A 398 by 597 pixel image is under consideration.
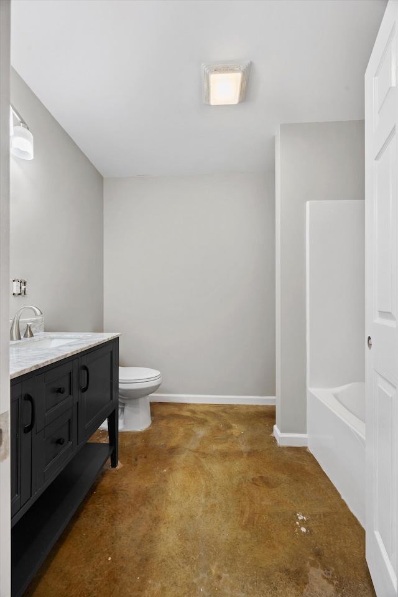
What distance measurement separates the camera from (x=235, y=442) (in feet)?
7.98

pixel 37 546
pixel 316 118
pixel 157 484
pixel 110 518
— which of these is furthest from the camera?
pixel 316 118

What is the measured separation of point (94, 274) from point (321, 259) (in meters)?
2.05

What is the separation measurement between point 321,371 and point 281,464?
0.69 metres

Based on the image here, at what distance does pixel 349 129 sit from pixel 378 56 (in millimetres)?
1331

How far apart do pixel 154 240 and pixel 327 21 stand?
7.35ft

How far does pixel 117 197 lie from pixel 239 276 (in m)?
1.49

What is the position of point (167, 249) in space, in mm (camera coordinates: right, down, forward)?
(-323, -502, 3369)

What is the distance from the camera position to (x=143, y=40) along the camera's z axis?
64.1 inches

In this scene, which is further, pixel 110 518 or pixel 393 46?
pixel 110 518

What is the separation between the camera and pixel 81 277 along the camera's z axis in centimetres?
283

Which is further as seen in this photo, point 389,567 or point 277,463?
point 277,463

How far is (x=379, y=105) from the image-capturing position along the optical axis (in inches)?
45.5

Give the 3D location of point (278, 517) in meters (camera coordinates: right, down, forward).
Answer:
(0.39, 1.07, 1.61)

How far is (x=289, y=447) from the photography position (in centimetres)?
237

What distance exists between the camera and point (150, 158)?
9.80ft

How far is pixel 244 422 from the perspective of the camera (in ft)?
9.25

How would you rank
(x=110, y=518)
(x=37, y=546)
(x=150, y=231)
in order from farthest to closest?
(x=150, y=231)
(x=110, y=518)
(x=37, y=546)

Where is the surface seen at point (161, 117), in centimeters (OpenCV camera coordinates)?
(-26, -128, 231)

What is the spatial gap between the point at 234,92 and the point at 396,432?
197 cm

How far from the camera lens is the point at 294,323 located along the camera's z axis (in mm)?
2434

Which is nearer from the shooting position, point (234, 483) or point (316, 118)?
point (234, 483)

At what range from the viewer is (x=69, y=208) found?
2.57m
